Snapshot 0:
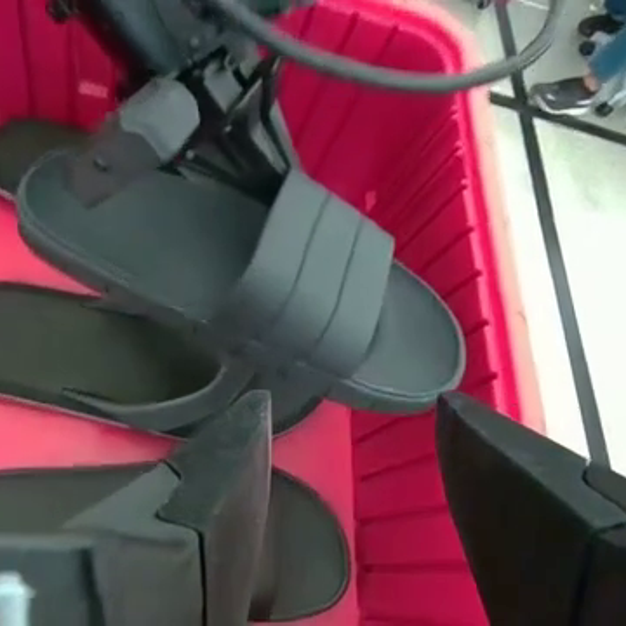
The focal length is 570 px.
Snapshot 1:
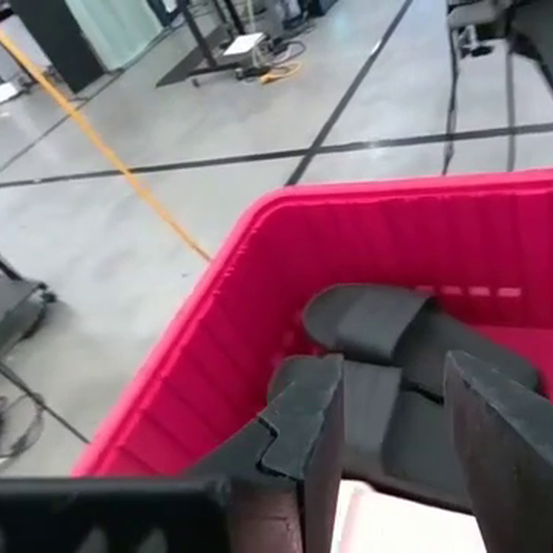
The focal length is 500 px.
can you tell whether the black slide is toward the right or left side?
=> Right
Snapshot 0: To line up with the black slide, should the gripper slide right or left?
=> Left
